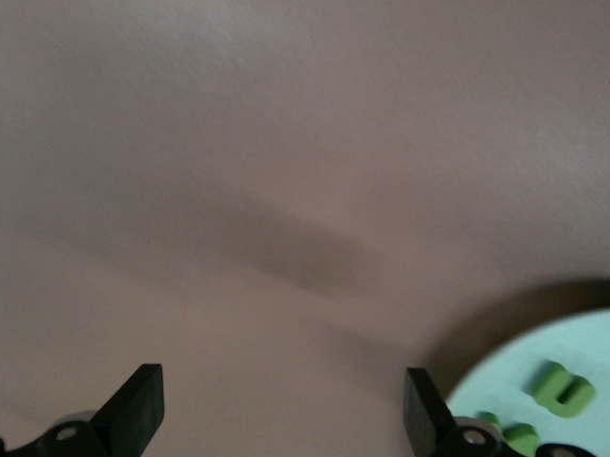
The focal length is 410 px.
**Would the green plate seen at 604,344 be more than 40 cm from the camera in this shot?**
no

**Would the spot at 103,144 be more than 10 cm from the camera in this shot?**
yes

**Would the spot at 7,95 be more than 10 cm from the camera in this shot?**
yes

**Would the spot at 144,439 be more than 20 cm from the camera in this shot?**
no

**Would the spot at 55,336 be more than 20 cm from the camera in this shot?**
yes

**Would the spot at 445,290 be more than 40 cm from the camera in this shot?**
no

